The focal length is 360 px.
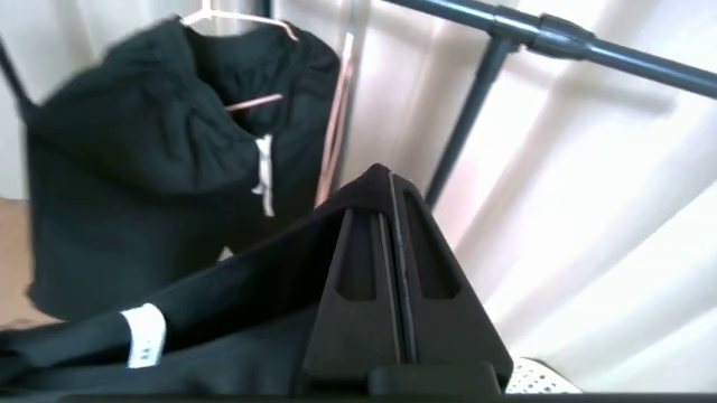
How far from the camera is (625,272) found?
2.407ft

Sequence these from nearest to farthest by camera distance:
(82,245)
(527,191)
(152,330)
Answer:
1. (152,330)
2. (82,245)
3. (527,191)

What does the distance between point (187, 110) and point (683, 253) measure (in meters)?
0.864

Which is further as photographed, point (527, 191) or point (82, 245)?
point (527, 191)

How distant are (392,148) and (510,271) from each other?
15.00 inches

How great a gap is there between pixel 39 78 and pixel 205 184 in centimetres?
75.3

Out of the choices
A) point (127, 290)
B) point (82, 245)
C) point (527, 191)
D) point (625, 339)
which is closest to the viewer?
point (82, 245)

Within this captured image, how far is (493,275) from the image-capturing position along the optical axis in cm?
85.6

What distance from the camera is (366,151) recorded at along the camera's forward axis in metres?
0.740

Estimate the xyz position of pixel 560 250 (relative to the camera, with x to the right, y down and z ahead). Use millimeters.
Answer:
(433, 101, 772)

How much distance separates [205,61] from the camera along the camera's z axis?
0.528 m

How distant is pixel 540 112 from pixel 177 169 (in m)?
0.592

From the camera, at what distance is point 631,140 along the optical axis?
55.7 centimetres

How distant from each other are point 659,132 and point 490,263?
1.377 feet

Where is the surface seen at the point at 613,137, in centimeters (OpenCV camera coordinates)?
(40.2, -10.2, 56.7)

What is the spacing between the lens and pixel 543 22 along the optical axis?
329 millimetres

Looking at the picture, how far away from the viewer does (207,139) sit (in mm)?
501

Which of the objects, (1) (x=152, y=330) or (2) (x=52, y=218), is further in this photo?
(2) (x=52, y=218)

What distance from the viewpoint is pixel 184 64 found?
1.406 ft

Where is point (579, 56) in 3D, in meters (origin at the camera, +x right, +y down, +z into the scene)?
(0.208, -0.136, 0.337)

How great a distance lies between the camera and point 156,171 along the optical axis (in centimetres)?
46.7

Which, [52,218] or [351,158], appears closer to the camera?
[52,218]

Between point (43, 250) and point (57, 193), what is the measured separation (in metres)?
0.106
